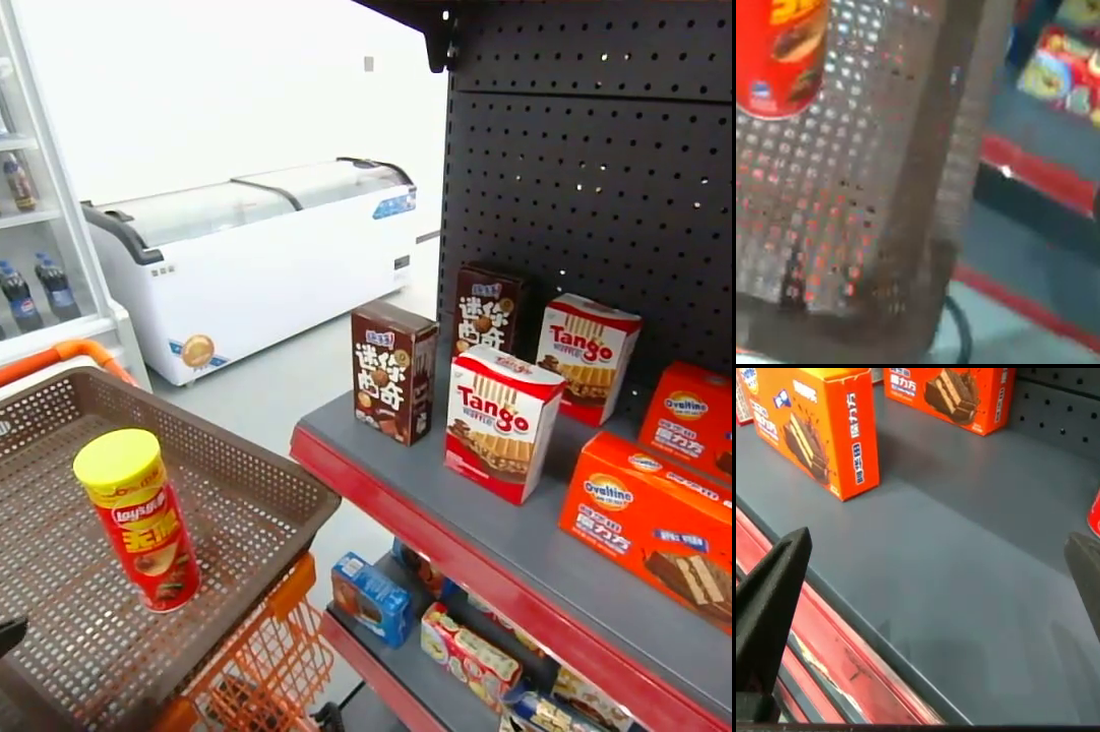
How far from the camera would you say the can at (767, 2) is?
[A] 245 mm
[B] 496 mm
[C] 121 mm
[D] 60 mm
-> [A] 245 mm
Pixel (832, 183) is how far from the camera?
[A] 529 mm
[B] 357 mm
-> [B] 357 mm
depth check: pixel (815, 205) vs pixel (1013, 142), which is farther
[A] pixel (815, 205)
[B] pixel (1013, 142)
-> [B] pixel (1013, 142)
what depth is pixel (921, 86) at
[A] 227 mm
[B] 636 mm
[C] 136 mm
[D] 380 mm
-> [D] 380 mm
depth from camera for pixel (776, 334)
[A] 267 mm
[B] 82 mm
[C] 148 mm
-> [A] 267 mm
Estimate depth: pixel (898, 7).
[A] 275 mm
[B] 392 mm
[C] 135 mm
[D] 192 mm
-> [B] 392 mm
